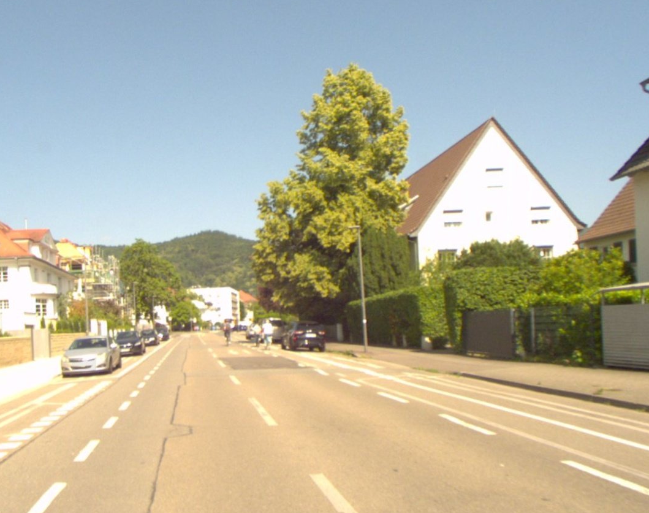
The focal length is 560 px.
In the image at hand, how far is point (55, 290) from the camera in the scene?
48575 mm

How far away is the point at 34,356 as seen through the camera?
24088 millimetres

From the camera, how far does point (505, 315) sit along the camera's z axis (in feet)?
75.2

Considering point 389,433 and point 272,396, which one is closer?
point 389,433

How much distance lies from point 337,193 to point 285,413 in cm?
3061

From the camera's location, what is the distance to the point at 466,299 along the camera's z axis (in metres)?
22.6

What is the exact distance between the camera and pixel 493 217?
144 feet

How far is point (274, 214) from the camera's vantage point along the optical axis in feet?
135

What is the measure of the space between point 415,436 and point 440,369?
12538 mm

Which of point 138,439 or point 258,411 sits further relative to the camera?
point 258,411

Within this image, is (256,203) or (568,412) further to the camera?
(256,203)

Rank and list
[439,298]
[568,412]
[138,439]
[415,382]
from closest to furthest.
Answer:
[138,439] < [568,412] < [415,382] < [439,298]

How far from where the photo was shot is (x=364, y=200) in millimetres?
38943

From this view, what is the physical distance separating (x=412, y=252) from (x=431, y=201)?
4.11m

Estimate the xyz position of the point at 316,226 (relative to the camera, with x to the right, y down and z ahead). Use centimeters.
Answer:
(-97, -188, 3762)

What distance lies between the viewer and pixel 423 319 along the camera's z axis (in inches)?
1021

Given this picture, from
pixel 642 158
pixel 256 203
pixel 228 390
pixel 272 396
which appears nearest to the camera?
pixel 272 396

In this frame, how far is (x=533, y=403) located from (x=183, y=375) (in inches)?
396

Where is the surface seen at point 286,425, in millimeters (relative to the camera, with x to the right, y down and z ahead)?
(-676, 2772, 9000)

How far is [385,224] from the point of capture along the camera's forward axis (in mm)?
37814

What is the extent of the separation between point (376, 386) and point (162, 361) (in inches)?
517

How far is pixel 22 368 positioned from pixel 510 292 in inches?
768

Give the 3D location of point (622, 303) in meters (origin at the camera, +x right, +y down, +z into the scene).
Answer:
(7.26, 1.33, 16.41)
